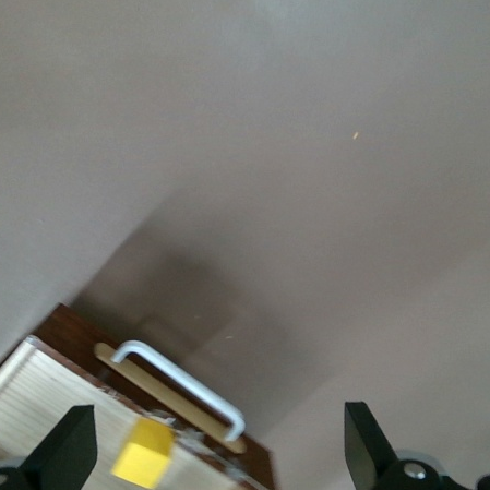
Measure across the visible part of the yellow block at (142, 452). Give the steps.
True size ~ 5.3 cm
Endpoints: (123, 443), (168, 464)
Size in pixels = sqrt((168 - 123)**2 + (464 - 443)**2) = 50 px
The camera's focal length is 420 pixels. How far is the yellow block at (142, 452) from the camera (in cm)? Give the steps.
Distance = focal length * true size / size in pixels = 420 * 5.3 / 50 = 44.5 cm
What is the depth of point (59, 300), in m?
0.576
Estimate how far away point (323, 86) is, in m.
0.487
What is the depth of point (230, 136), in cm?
50.5
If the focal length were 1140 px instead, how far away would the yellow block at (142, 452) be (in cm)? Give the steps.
Distance = focal length * true size / size in pixels = 1140 * 5.3 / 50 = 120.8 cm
